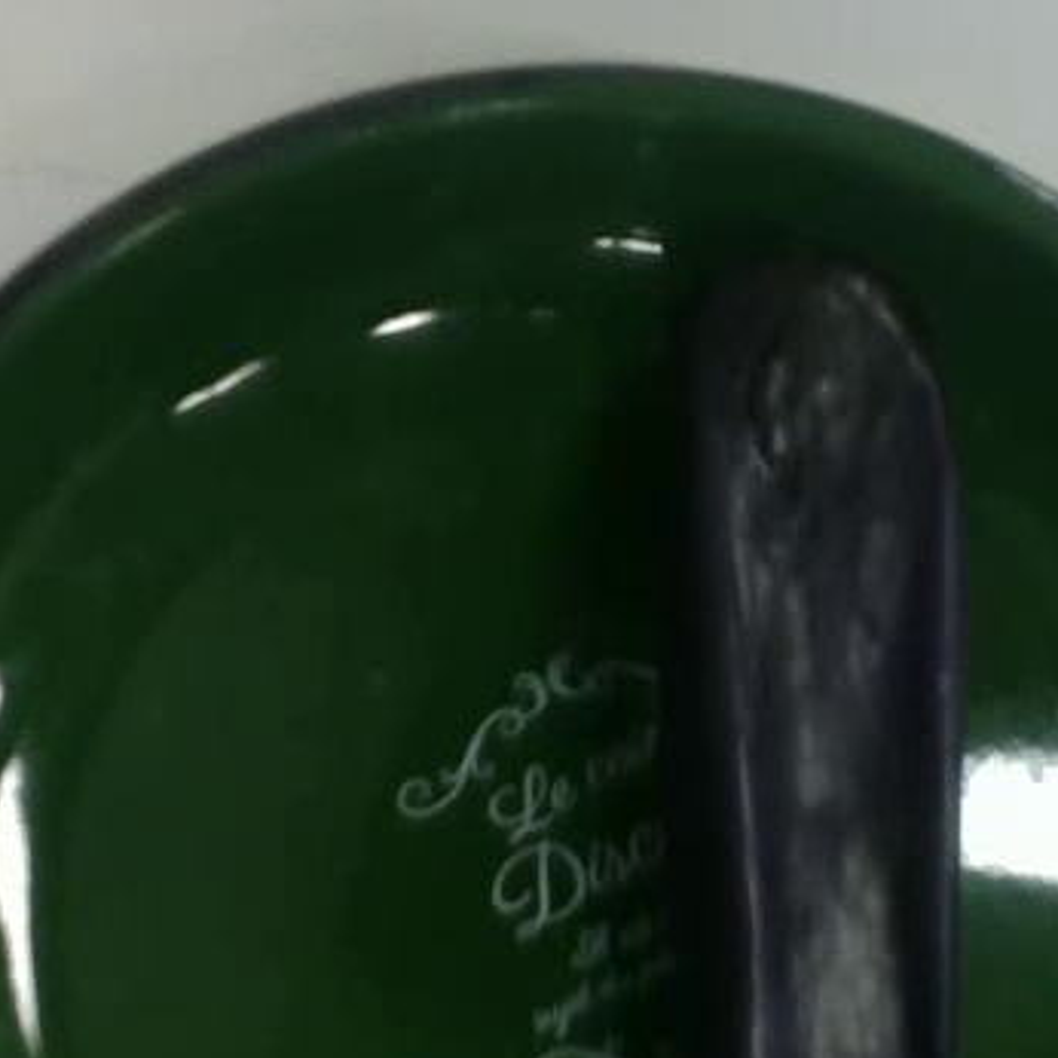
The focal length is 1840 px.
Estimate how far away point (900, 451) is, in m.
0.248
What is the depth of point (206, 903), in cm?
25.1
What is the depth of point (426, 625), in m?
0.262
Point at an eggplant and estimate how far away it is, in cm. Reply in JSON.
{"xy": [811, 921], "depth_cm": 23.0}
